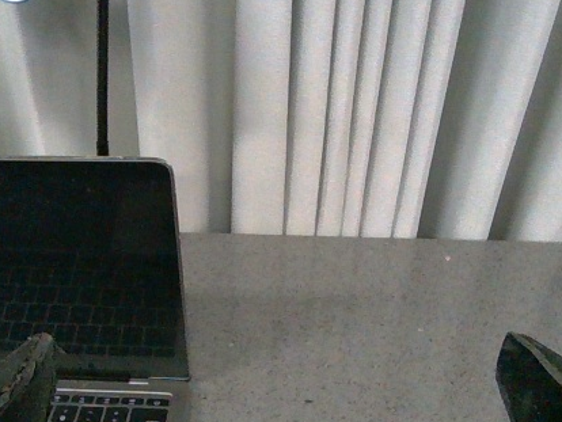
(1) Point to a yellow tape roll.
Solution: The camera can't see the yellow tape roll from here.
(2) Where in the image can you see a white pleated curtain?
Solution: (x=399, y=60)
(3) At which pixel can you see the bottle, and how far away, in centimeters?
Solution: The camera can't see the bottle from here.
